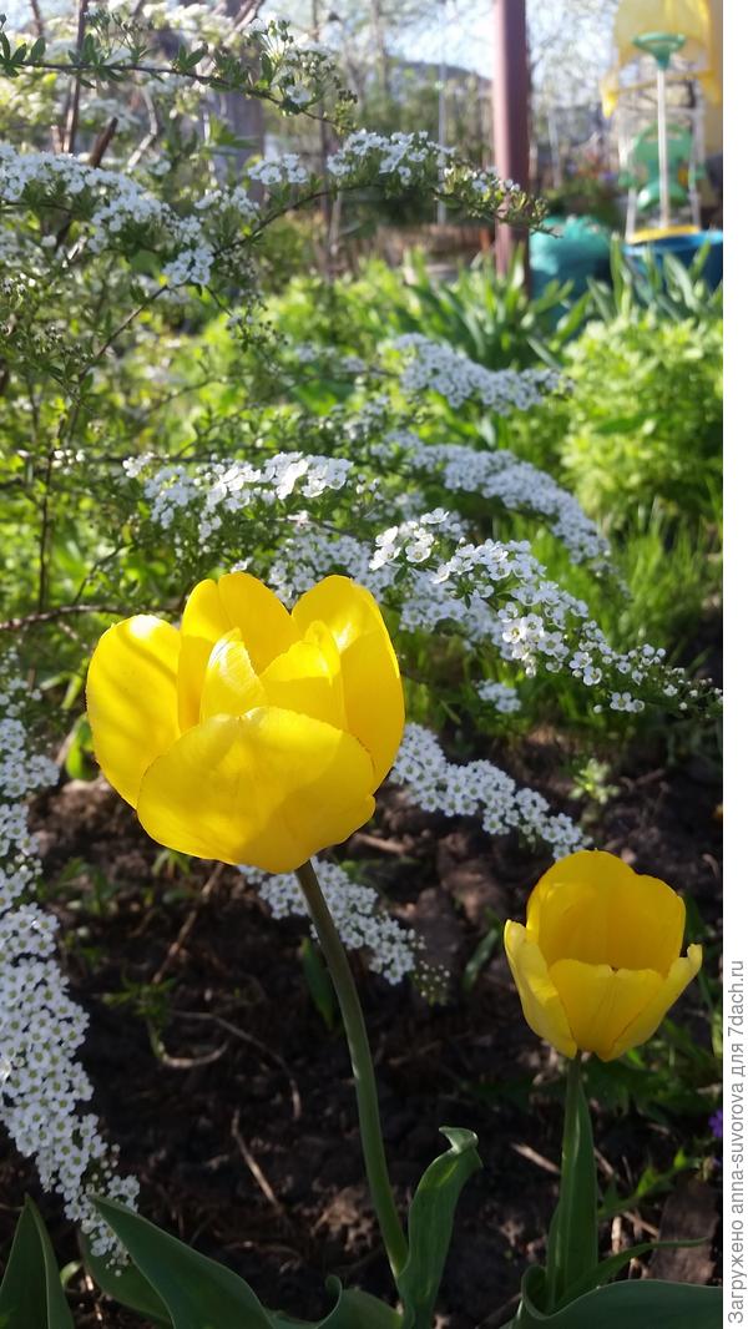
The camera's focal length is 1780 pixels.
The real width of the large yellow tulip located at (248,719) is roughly eight centimetres.
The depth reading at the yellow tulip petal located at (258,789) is forty-four centimetres.
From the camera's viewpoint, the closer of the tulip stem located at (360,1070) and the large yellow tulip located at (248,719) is the large yellow tulip.
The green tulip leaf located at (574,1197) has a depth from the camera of fifty-five centimetres.
